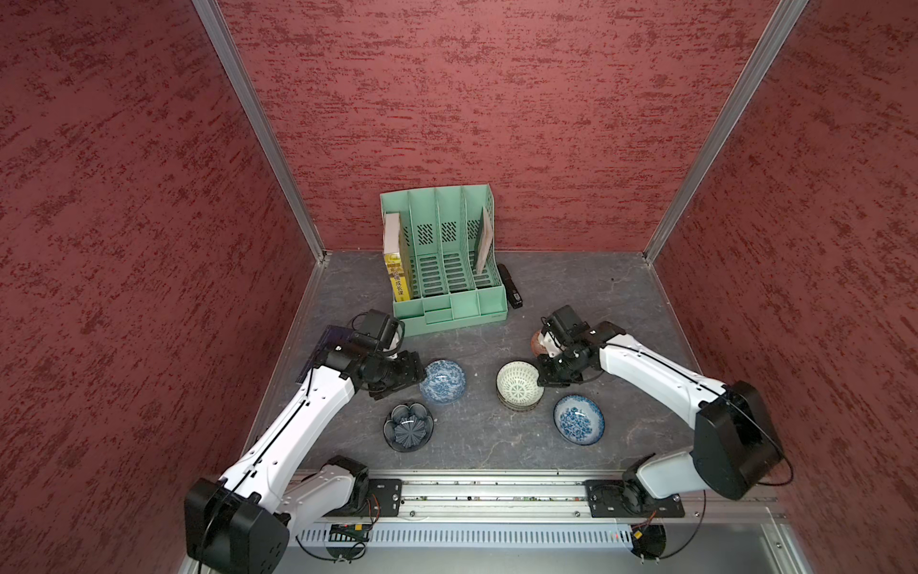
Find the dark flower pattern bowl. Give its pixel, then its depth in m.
(407, 429), 0.838 m
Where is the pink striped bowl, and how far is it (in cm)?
(530, 407), 82.0 cm
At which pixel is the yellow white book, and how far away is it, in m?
(391, 222), 0.933 m
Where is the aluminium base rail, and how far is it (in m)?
(430, 498), 0.773 m
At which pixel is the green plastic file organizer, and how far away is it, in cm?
(448, 247), 122.4 cm
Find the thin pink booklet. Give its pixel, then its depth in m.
(487, 229), 1.040 m
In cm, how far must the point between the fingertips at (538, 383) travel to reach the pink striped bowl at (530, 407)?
6.2
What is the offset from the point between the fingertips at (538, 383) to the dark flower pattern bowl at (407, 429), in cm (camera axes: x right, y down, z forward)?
-31.9, 10.7, -1.1
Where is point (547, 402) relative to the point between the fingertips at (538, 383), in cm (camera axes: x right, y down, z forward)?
3.2, 6.2, 4.4
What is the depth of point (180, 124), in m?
0.669
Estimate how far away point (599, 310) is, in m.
1.087
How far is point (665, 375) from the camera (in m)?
0.512
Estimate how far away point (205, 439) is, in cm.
74.4
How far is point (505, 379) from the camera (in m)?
0.872
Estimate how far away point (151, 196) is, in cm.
60.7
